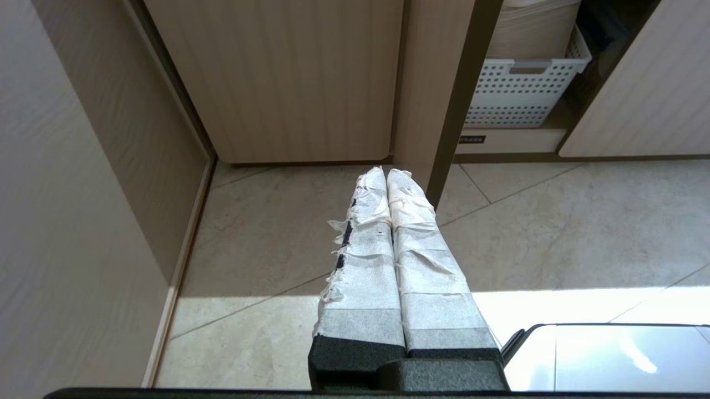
What depth would a depth sensor at the camera report for the spot at (304, 195)? -> approx. 0.908 meters
Out of the spot at (502, 149) and the spot at (105, 310), which is closer in? -> the spot at (105, 310)
Is the spot at (614, 70) more in the foreground than the spot at (590, 218)? Reply YES or NO. -> YES
Guess how far the spot at (328, 235) is from the lens. -> approx. 0.850 meters
